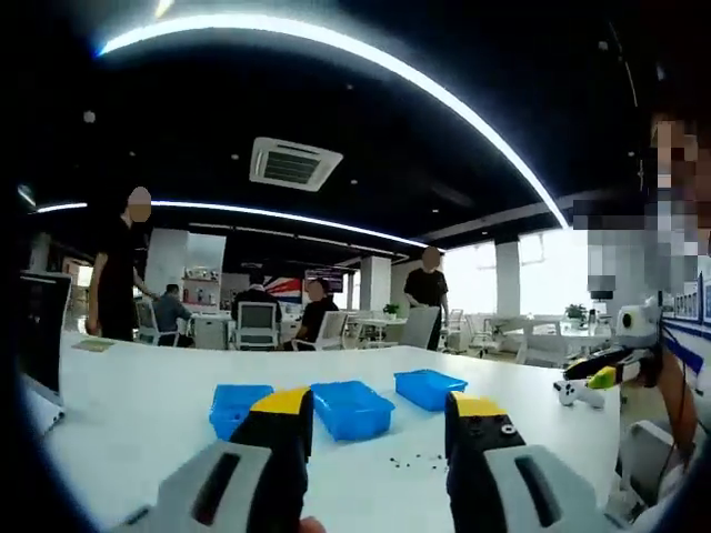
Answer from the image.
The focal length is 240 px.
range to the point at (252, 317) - 241.5 cm
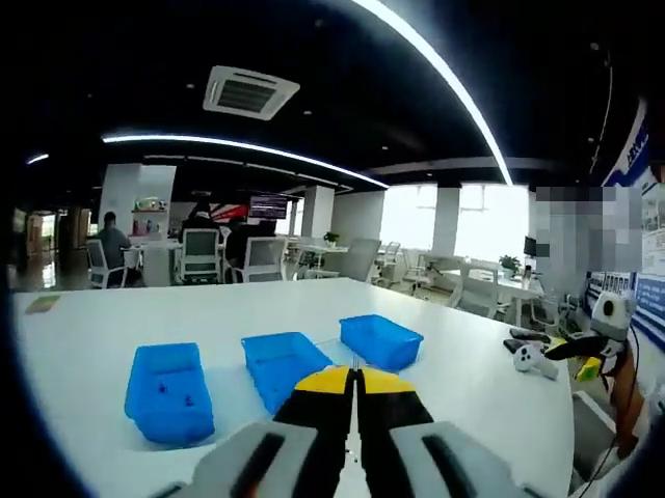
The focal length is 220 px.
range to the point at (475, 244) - 414.2 cm
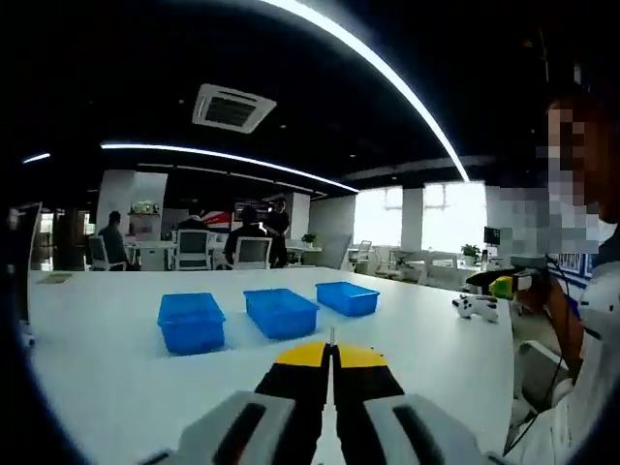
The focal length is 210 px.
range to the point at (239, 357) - 27.6 cm
